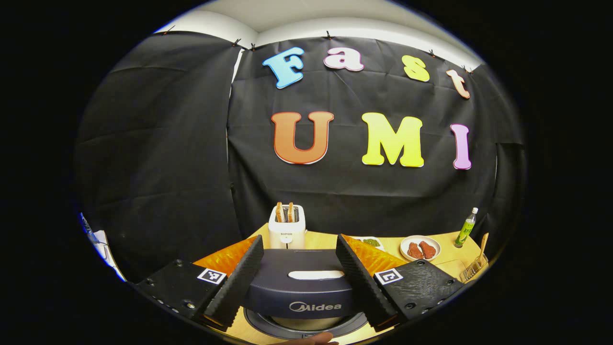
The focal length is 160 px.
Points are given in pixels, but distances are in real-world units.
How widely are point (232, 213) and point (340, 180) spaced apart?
669mm

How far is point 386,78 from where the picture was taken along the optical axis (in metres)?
0.591

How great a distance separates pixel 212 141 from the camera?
0.685 m

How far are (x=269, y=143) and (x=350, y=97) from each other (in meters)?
0.512

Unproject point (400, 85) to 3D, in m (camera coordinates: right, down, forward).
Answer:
(0.524, -0.559, 0.580)

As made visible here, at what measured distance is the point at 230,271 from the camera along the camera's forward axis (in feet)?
0.242

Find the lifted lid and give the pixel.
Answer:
(299, 282)

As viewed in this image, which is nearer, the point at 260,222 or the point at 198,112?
the point at 198,112

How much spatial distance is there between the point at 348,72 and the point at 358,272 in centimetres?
93.0

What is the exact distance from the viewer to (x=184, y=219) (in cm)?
56.8

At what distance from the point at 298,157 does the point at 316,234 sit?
43.3cm

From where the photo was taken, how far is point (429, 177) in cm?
62.3

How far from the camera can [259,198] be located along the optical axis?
0.829 meters

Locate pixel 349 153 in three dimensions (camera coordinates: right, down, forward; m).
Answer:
(0.217, -0.117, 0.722)

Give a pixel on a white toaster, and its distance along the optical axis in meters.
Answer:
(286,225), 0.456 meters

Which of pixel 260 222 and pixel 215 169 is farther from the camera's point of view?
pixel 260 222

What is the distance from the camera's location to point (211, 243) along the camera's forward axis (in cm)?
69.5

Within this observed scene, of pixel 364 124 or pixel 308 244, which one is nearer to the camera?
pixel 308 244

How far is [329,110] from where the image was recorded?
716mm
